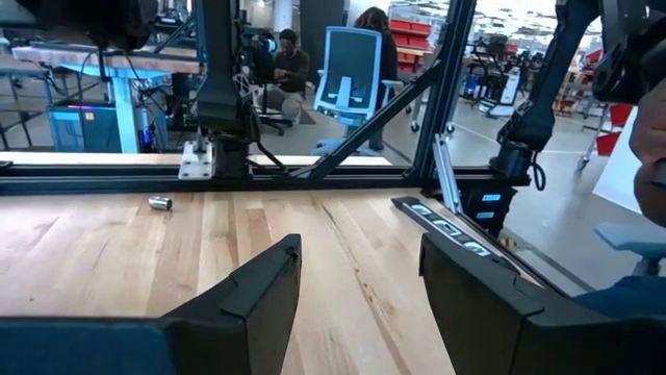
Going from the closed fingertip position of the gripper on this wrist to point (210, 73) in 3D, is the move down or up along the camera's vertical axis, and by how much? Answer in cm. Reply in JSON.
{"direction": "up", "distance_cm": 18.3}

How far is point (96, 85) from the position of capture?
1961 millimetres

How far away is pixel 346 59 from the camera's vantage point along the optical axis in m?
2.673

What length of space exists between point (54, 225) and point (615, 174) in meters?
3.789

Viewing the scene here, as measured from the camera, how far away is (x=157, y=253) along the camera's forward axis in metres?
0.387

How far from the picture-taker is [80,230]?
409 millimetres

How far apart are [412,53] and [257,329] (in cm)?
478.5

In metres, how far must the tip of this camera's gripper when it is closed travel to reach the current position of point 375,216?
0.430

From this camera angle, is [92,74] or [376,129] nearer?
[376,129]

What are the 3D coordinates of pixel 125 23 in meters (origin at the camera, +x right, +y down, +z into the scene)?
(-0.160, -0.127, 0.254)

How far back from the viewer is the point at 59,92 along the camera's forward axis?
1958 mm

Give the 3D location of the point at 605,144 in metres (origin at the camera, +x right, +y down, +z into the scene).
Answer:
(2.802, -0.476, 3.460)

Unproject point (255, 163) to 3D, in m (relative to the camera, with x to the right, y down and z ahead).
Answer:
(-0.136, -0.046, 0.575)

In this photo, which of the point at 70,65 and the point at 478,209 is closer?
the point at 478,209

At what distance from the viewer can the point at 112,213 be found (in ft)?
1.492

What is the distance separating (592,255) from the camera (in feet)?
6.795

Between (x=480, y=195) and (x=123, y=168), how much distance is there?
67.2 centimetres

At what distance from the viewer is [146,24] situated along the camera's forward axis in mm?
268

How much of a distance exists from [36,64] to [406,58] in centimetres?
382.8

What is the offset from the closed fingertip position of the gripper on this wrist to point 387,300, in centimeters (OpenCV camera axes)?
(4.6, 9.9, 25.2)

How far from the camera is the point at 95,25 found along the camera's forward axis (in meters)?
0.244

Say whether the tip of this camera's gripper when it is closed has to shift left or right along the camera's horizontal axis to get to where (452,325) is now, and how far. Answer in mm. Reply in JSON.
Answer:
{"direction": "right", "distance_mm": 19}

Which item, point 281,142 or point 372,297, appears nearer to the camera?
point 372,297

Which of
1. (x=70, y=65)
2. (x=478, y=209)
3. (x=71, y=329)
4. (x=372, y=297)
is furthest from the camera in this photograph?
(x=70, y=65)

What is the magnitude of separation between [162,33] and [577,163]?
4379mm

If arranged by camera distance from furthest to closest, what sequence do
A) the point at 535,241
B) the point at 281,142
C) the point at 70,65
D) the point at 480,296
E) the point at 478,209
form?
the point at 281,142 > the point at 535,241 > the point at 70,65 > the point at 478,209 > the point at 480,296

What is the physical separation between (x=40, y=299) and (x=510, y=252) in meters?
0.554
